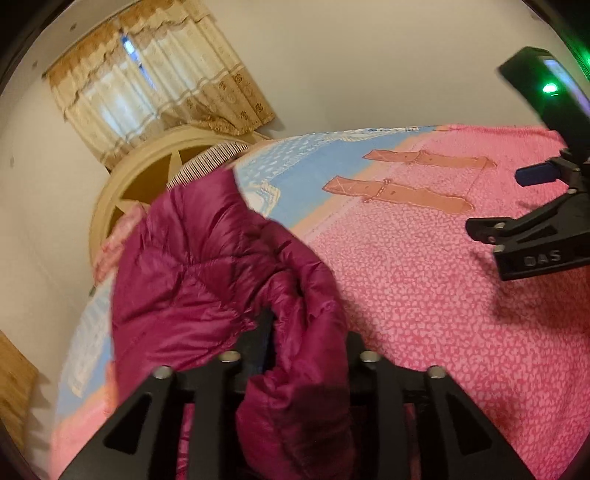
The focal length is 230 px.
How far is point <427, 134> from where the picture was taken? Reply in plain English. 15.4 inches from the camera.
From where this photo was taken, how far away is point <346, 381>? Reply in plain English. About 2.6 inches.
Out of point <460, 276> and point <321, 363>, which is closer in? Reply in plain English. It's point <321, 363>.
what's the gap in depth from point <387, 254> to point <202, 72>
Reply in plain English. Close to 37.8 inches.
